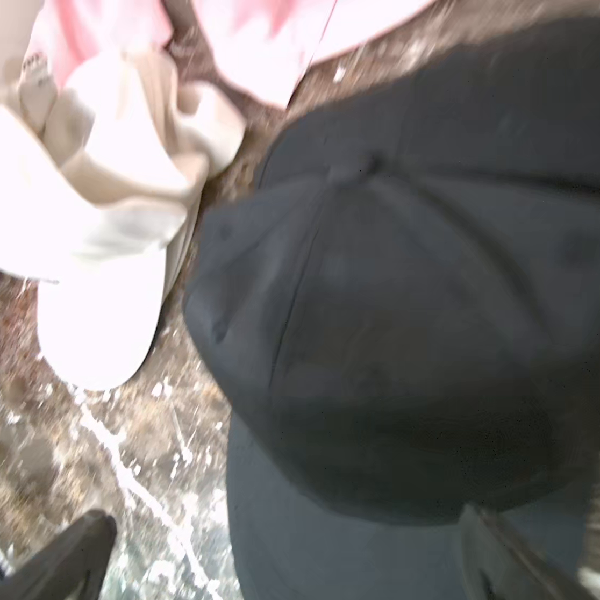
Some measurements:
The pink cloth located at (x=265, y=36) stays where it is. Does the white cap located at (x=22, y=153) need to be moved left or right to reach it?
Right.
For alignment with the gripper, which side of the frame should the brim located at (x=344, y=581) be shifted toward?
Left.
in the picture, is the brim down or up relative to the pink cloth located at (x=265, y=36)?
Down.
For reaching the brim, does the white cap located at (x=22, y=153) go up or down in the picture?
Down.
